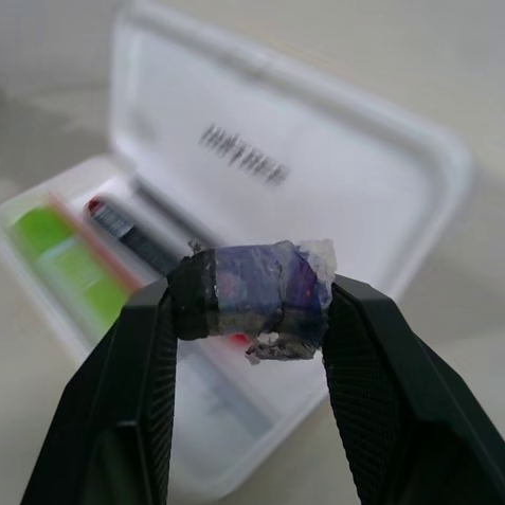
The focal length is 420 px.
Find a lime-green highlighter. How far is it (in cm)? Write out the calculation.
Location: (89, 291)
Endpoints: (48, 288), (91, 250)
Size in pixels = √((91 - 48)² + (288 - 250)²) = 57 px
Physical size ≈ 2.8 cm
Depth = focal length × physical size / size in pixels = 420 × 2.8 / 57 = 20.6 cm
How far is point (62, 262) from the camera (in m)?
0.210
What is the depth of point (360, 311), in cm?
7.6
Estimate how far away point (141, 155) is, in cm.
25.0
